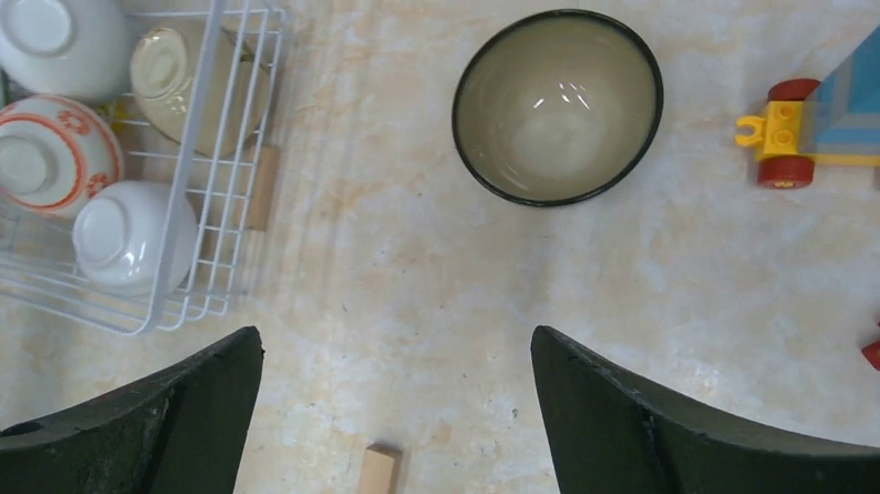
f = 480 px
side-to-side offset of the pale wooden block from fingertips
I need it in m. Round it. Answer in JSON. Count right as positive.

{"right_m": -0.02}

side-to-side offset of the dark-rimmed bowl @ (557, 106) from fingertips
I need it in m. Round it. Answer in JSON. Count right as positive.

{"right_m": 0.11}

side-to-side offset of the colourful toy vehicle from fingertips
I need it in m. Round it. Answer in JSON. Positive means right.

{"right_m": 0.22}

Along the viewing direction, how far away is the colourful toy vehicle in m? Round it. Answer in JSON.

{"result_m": 0.26}

